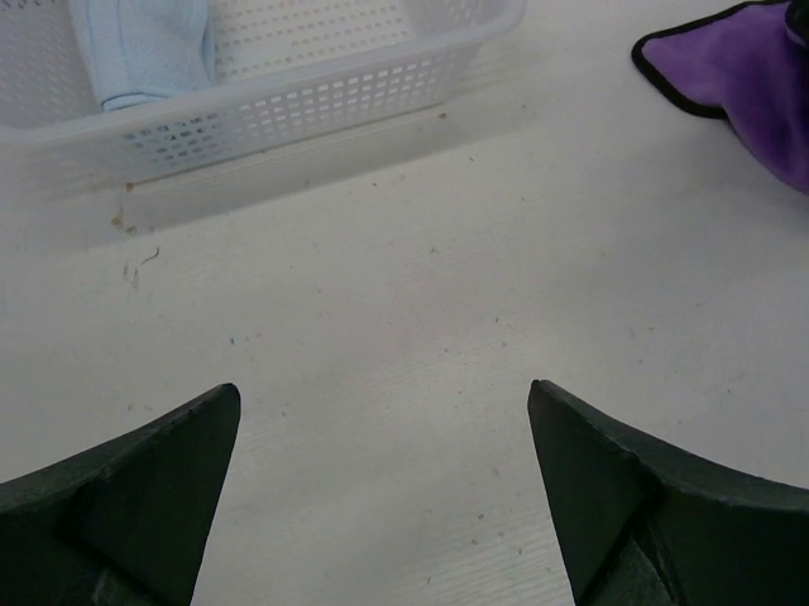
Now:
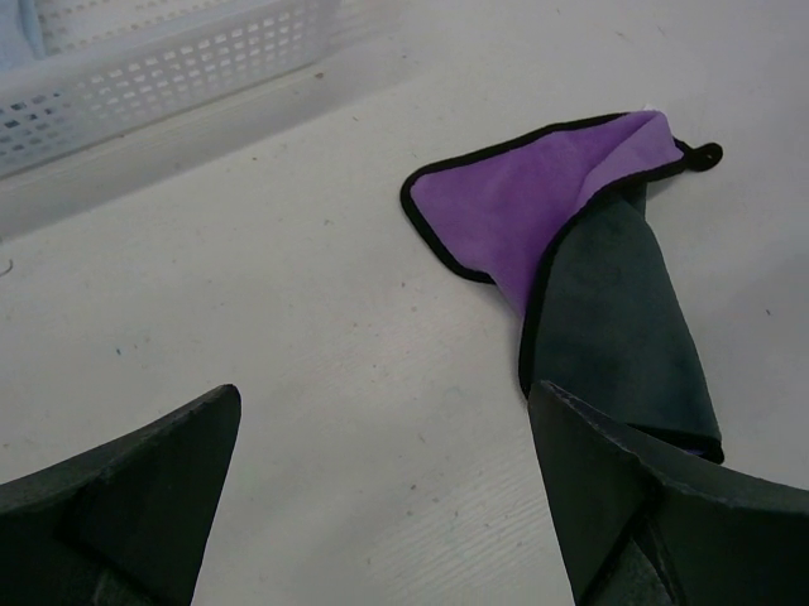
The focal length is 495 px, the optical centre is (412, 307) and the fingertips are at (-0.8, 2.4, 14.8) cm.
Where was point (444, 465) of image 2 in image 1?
[514, 500]
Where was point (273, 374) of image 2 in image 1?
[363, 385]
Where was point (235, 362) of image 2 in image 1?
[331, 369]
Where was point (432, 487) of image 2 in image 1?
[500, 521]
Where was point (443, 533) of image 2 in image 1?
[504, 568]
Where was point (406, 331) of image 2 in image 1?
[494, 364]
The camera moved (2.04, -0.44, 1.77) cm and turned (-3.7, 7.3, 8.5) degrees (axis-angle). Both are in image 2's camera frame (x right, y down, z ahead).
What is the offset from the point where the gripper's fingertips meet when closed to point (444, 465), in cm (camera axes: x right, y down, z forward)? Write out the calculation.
Same point in image 1: (514, 500)
Lens distortion: small
Without the rotation = (514, 500) rotated by (3.7, -7.3, -8.5) degrees = (472, 449)
Disparity in x = 472 - 444 = 28 px
Pixels from centre = 472 - 412 = 60 px
Depth = (focal length * move right - pixels from centre * move ahead) / disparity = (495 * 2.04 - 60 * 1.77) / 28 = (1009.8 - 106.2) / 28 = 903.6 / 28 = 32.3 cm
Right of the camera = (x - centre x) * depth / focal length = (444 - 412) * 32.3 / 495 = 2.1 cm
Down from the camera = (y - centre y) * depth / focal length = (465 - 307) * 32.3 / 495 = 10.3 cm
From the fingertips = (right, down, depth) - fingertips = (2.1, 10.3, 32.3) - (-0.8, 2.4, 14.8) = (2.9, 7.9, 17.5) cm
Would the fingertips close on that exact spot? no
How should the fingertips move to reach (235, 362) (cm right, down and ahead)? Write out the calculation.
Same point in image 1: (331, 369)
Lens distortion: small
Without the rotation = (331, 369) rotated by (3.7, -7.3, -8.5) degrees = (274, 354)
Disparity in x = 274 - 235 = 39 px
Pixels from centre = 274 - 412 = -138 px
Depth = (focal length * move right - pixels from centre * move ahead) / disparity = (495 * 2.04 - (-138) * 1.77) / 39 = (1009.8 - (-244.26)) / 39 = 1254.06 / 39 = 32.2 cm
Right of the camera ≈ -11.6 cm
Down from the camera ≈ 3.7 cm
From the fingertips = (right, down, depth) - fingertips = (-11.6, 3.7, 32.2) - (-0.8, 2.4, 14.8) = (-10.8, 1.3, 17.4) cm
Would the fingertips close on that exact spot? no
